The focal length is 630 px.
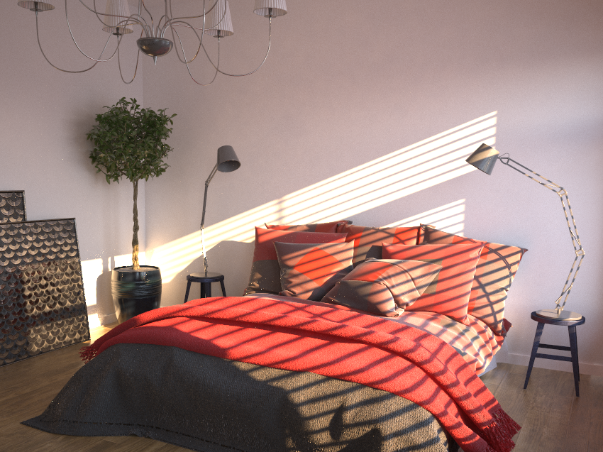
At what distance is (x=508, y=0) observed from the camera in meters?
4.59

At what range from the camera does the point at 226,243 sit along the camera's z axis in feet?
18.9

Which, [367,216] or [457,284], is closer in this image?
[457,284]

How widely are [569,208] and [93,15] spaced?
13.6 feet

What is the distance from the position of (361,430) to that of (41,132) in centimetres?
367

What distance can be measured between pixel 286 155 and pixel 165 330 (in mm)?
2414

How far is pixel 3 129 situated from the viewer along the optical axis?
4.69 m

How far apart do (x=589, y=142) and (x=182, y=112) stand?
3.46 meters

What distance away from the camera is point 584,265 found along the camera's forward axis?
4460mm

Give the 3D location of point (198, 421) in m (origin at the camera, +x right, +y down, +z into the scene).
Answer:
(-0.52, 1.00, 3.14)

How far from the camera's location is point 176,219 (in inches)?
236

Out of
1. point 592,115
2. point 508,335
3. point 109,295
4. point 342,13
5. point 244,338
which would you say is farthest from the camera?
point 109,295

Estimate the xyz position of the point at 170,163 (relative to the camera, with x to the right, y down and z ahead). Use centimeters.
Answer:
(-124, -59, 599)

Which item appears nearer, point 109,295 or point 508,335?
point 508,335

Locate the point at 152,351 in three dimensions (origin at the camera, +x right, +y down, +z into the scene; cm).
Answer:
(-80, 68, 335)

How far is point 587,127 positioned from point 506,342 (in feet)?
5.30

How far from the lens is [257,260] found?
15.9 ft

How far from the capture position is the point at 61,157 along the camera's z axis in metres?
5.20

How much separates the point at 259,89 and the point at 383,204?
1.50 metres

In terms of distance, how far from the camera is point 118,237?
19.2 feet

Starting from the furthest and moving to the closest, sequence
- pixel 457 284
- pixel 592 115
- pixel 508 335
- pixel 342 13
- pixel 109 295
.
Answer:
1. pixel 109 295
2. pixel 342 13
3. pixel 508 335
4. pixel 592 115
5. pixel 457 284

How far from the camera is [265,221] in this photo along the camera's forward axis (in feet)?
18.3

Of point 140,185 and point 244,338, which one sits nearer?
point 244,338
